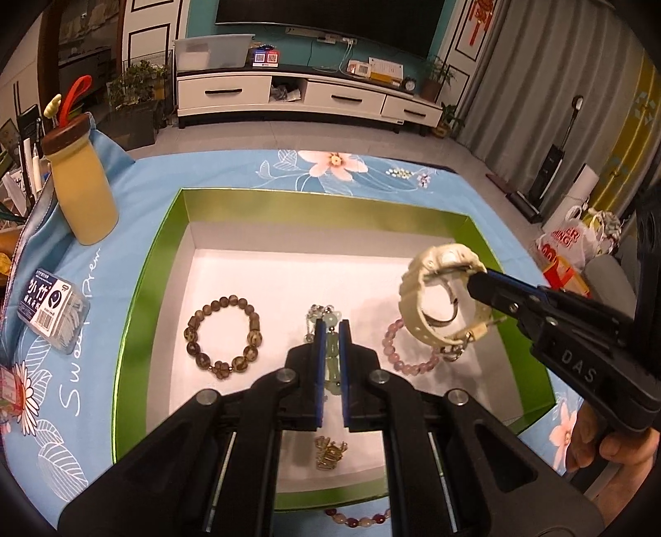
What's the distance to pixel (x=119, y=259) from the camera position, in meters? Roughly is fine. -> Estimated at 0.19 metres.
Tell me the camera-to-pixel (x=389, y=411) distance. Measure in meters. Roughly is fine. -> Depth: 0.06 metres.
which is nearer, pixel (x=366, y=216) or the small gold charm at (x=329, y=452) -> The small gold charm at (x=329, y=452) is the nearer one.
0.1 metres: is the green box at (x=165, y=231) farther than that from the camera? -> Yep.
